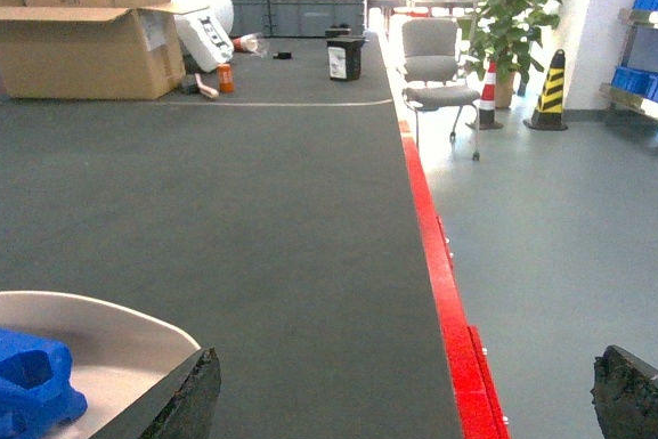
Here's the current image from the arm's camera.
How far does the red strip seen at (449, 309) sit to either side of the jaws? Use cm. Digits only. Positive means right. +8.8
How far to go forward till I'm level with the red strip seen at (449, 309)? Use cm. Digits only. 35.5
